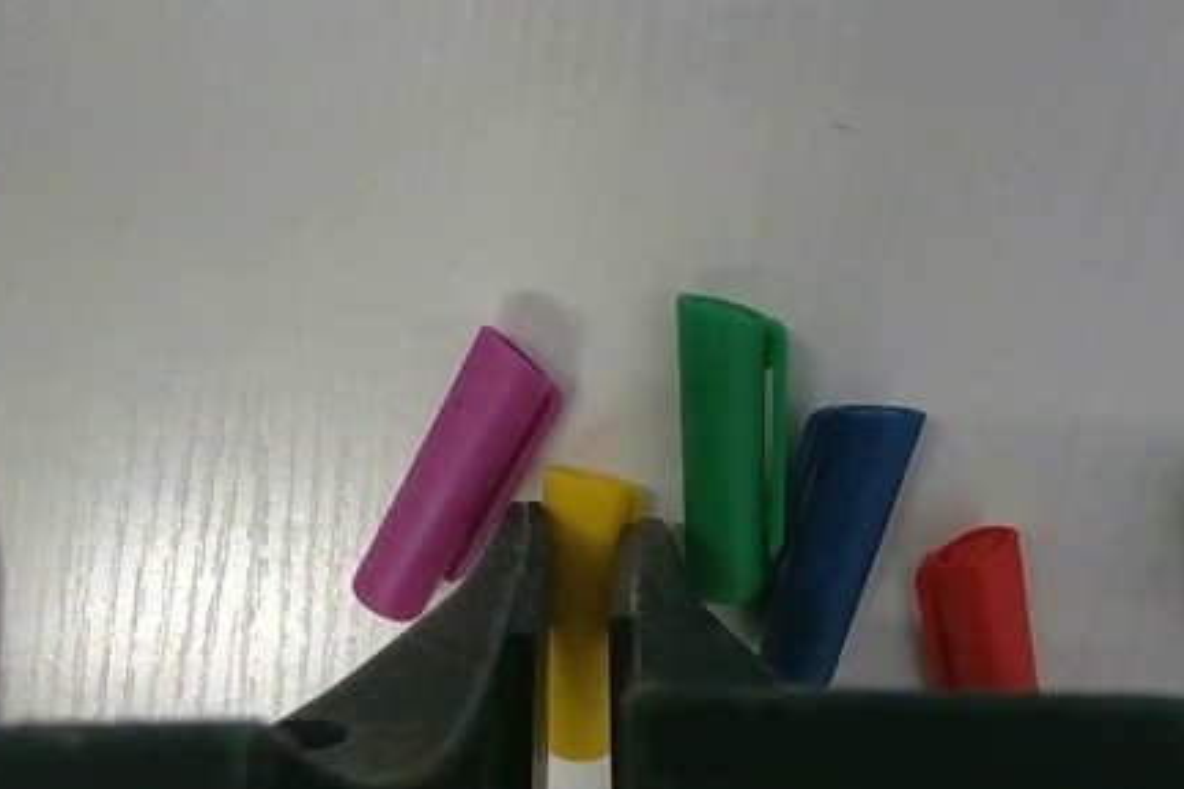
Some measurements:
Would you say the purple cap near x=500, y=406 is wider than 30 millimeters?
no
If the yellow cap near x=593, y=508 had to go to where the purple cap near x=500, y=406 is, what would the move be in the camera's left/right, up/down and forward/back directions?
left: 12 millimeters, up: 14 millimeters, back: 4 millimeters
